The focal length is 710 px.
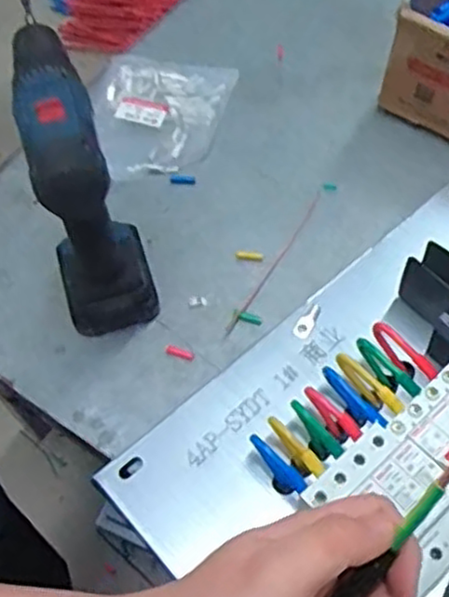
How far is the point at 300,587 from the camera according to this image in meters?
0.288

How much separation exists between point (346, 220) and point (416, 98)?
0.457 ft

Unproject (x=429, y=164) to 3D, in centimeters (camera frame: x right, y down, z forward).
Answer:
(19.2, -12.7, 66.5)

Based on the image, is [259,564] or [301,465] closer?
[259,564]

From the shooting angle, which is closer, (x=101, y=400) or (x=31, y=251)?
(x=101, y=400)

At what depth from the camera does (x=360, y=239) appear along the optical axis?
0.623 metres

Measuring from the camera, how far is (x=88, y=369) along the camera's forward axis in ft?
1.869

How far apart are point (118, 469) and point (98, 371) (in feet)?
0.290

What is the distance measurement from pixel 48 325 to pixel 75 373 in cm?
5.1

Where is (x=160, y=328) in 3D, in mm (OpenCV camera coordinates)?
(-53, 24, 585)

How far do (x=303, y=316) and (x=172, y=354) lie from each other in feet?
0.359

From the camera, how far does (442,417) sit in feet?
1.496

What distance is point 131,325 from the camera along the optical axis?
0.586 m

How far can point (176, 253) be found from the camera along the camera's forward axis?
2.060 feet

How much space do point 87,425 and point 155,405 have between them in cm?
5.5

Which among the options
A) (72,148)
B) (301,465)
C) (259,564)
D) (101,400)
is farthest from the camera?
(101,400)

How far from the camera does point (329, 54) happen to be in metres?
0.773

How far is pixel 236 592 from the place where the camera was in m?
0.286

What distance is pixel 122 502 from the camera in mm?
511

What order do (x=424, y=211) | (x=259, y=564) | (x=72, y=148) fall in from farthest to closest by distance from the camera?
(x=424, y=211) → (x=72, y=148) → (x=259, y=564)

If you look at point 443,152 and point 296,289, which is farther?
point 443,152

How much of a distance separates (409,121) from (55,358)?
40.4cm

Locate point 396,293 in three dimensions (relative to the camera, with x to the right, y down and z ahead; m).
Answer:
(0.139, -0.005, 0.579)
